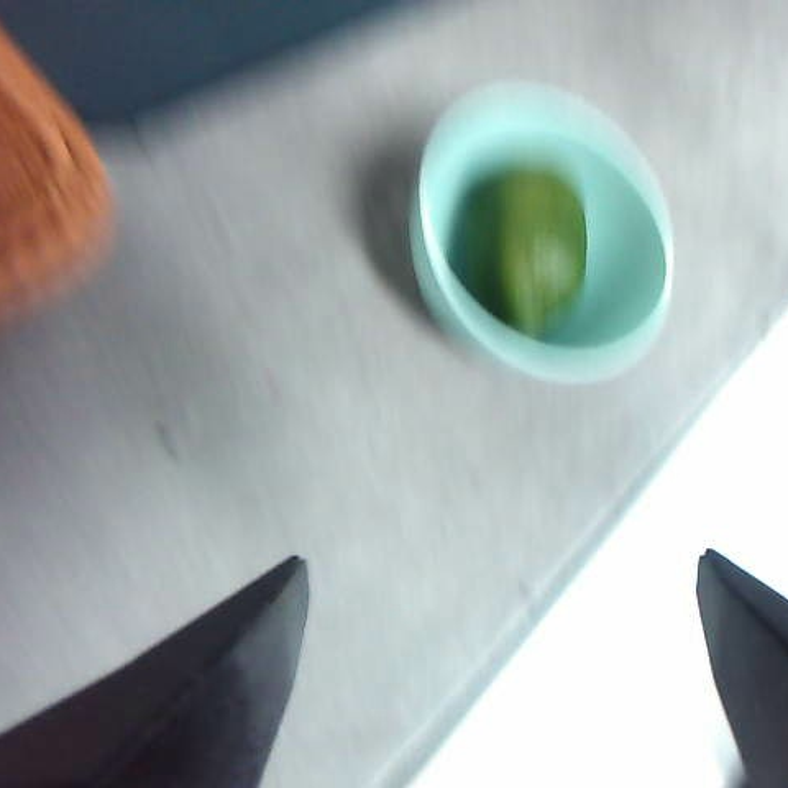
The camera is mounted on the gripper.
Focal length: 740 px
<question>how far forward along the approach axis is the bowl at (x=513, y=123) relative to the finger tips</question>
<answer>24.0 cm</answer>
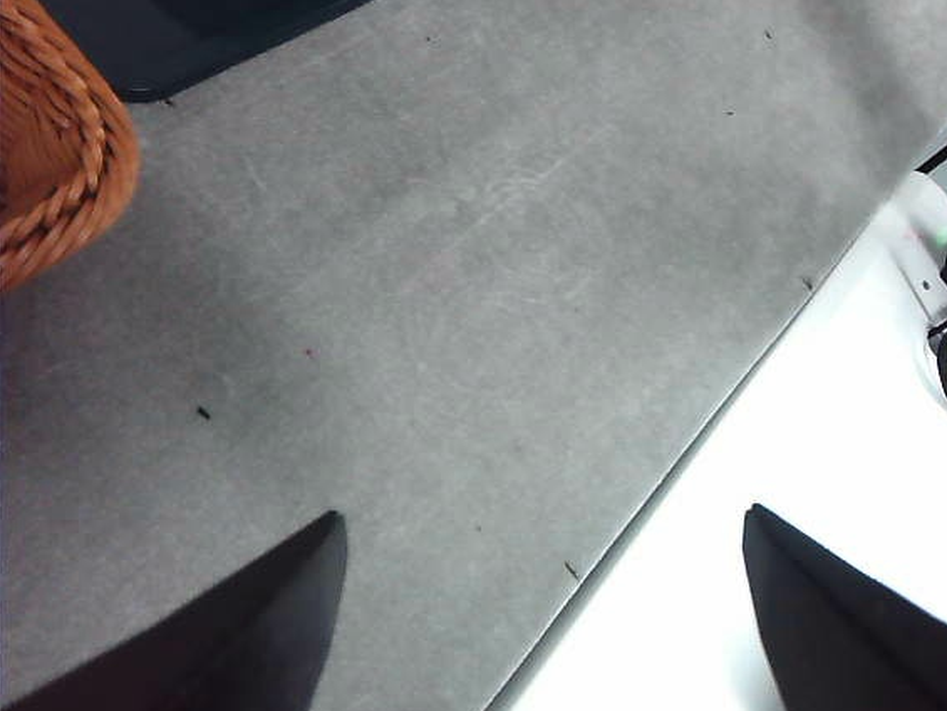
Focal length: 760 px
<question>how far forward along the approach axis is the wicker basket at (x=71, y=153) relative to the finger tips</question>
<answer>12.6 cm</answer>
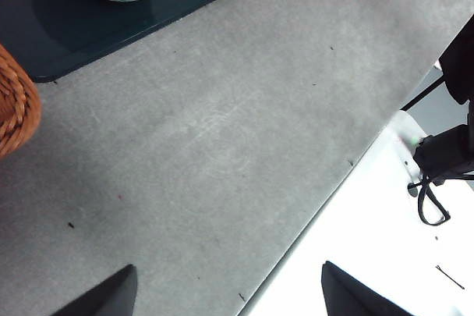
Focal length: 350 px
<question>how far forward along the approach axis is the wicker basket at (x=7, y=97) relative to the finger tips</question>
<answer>13.0 cm</answer>
